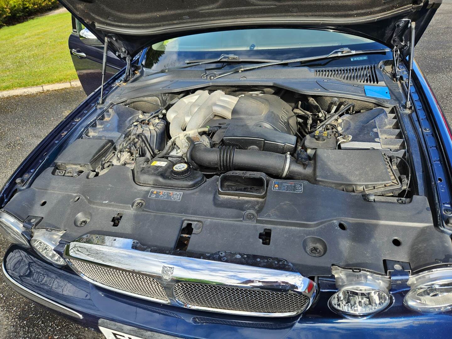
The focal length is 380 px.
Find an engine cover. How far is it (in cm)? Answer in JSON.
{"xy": [261, 114], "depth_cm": 154.6}
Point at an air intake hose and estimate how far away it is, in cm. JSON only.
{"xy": [251, 161], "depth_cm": 125.5}
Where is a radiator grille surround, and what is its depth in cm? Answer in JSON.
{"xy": [190, 278], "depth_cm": 100.7}
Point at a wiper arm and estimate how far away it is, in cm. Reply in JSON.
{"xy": [306, 59], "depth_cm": 170.8}
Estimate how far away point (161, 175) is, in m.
1.259
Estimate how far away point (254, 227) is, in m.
1.108
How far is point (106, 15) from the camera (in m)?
1.644
